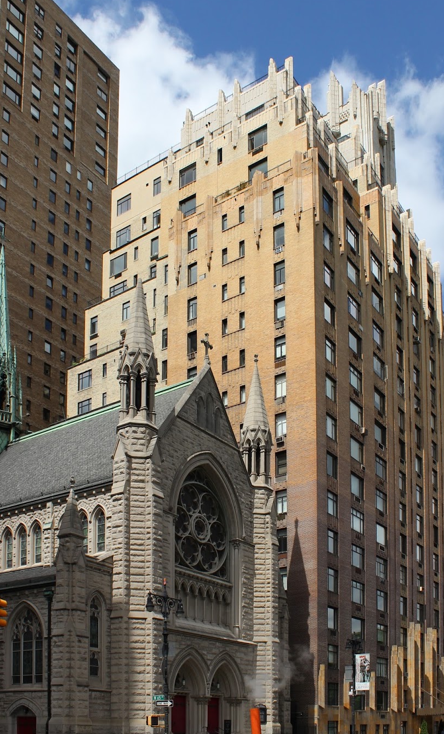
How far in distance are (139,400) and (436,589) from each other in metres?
42.4

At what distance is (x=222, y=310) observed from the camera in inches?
2611

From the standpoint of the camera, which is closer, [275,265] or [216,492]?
[216,492]

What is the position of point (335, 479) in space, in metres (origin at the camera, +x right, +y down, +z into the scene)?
(6.95, 6.92, 60.14)

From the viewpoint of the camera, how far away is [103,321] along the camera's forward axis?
78.9 m

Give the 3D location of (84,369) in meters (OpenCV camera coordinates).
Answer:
(-10.76, 0.19, 76.56)

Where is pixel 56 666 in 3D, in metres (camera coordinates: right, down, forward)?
(-6.64, 12.02, 39.26)

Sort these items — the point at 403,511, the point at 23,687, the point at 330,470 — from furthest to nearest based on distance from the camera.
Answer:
the point at 403,511
the point at 330,470
the point at 23,687

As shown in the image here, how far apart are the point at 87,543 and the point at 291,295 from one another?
22.9 metres

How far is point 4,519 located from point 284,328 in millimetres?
21223

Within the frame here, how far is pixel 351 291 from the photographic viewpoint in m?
67.4

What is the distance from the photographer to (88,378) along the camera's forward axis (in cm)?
7612

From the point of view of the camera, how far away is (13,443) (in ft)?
203

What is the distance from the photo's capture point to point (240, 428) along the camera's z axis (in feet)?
205

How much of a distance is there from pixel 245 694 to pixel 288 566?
31.1ft

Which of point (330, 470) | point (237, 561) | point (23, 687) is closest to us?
point (23, 687)

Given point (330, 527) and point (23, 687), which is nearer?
point (23, 687)

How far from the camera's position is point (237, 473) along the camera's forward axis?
51.7 meters

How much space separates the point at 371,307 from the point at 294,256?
1103cm

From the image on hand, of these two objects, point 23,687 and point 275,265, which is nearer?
point 23,687

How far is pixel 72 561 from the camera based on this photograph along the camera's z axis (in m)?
39.9

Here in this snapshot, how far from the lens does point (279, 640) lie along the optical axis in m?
52.2

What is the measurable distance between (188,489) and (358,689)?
14.0m
